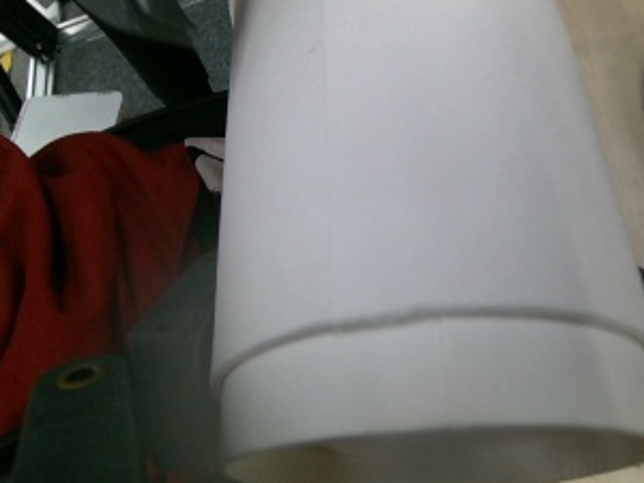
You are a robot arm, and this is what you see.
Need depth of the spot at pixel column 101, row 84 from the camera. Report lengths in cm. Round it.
125cm
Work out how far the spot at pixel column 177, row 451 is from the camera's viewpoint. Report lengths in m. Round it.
0.07m
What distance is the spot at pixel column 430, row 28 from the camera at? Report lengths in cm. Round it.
6cm
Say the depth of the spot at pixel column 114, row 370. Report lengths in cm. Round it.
7cm
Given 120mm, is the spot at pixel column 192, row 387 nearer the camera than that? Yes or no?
yes
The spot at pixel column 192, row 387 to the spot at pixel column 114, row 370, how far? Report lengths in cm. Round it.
1cm
